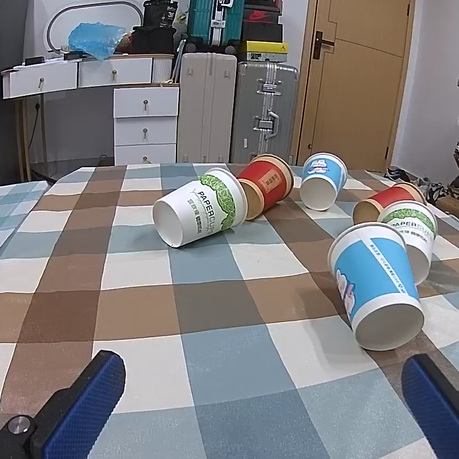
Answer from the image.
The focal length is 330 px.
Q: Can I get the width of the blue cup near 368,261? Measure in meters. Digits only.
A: 0.056
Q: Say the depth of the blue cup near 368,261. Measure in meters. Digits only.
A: 0.242
